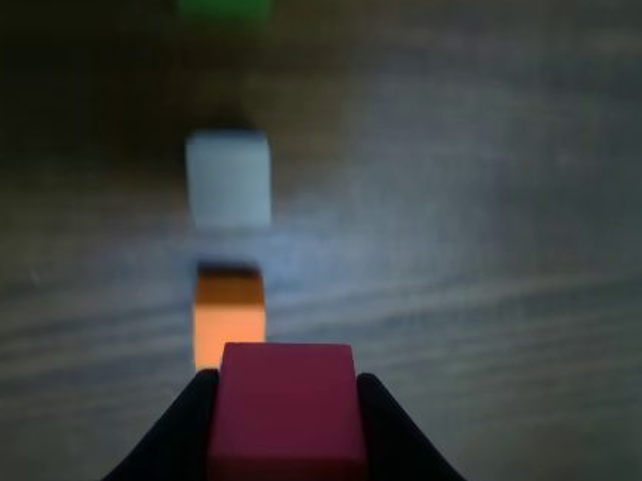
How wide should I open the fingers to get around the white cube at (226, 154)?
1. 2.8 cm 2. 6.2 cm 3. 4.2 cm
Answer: 1. 2.8 cm
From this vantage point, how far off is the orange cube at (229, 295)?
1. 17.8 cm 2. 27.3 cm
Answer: 1. 17.8 cm
